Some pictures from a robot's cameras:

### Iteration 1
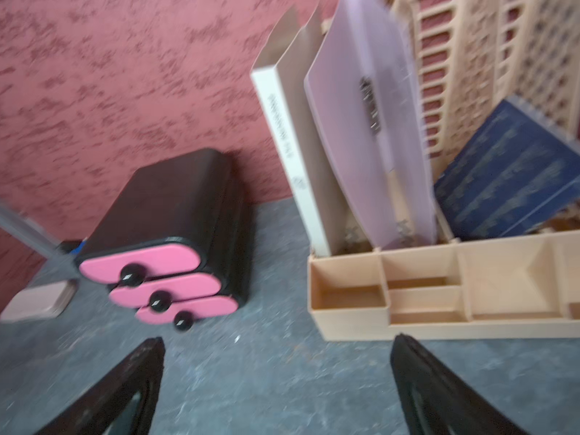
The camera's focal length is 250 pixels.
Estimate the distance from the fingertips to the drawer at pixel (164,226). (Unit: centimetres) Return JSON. {"estimate_cm": 26.0}

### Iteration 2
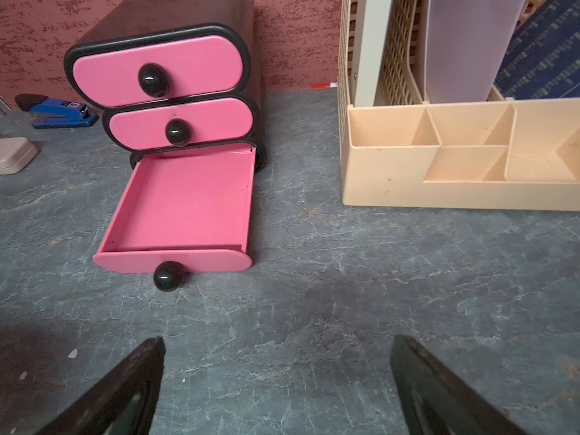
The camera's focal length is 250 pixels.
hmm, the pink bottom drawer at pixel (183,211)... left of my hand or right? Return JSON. {"estimate": "left"}
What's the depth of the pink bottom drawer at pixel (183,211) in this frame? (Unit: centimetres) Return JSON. {"estimate_cm": 33.5}
